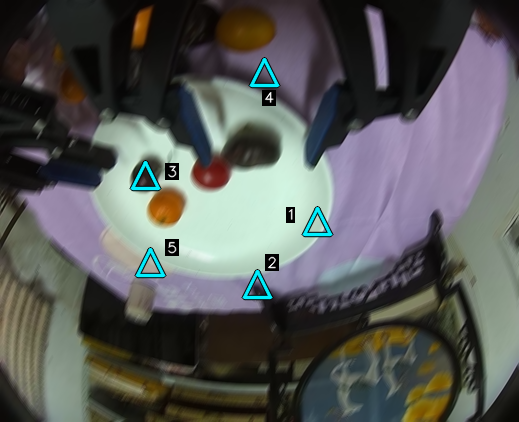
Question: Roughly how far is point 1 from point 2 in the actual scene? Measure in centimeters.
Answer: 23.9

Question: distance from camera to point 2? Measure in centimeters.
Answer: 38.8

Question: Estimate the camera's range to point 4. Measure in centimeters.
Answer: 12.4

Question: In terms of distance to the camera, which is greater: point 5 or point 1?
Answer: point 5

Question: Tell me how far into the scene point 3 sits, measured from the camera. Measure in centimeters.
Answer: 15.5

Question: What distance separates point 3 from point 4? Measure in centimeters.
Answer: 13.2

